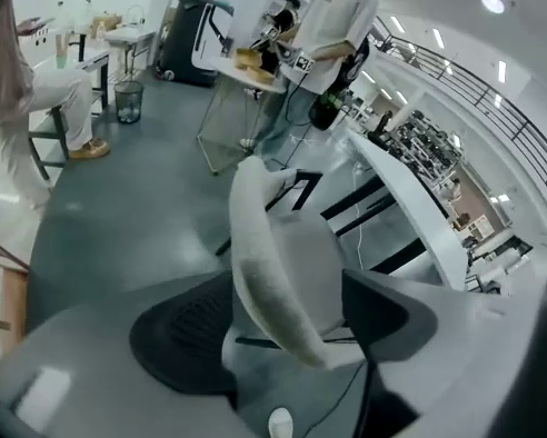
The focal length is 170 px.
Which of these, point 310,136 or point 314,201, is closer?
point 314,201

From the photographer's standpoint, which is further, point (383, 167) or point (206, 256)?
point (206, 256)

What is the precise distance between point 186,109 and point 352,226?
1.849 m

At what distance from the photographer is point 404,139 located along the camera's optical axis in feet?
12.034

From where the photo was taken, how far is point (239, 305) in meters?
0.795

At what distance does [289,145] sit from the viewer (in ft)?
6.127

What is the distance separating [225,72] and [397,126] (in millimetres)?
5366

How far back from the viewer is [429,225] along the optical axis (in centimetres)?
44.2

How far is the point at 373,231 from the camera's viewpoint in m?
1.645

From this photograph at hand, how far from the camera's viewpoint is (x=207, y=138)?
4.190 ft

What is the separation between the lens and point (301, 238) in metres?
0.595

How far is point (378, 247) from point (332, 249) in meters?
1.261

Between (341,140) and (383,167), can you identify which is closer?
(383,167)

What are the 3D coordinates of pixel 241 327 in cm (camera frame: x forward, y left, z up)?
(74.1, 15.5, -51.2)

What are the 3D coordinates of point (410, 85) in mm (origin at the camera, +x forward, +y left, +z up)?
(3130, -4241, 4064)

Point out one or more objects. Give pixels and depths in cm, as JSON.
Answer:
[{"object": "small round table", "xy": [242, 76], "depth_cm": 65.3}]

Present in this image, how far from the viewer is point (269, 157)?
1.212 meters

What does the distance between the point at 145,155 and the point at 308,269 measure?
3.912ft
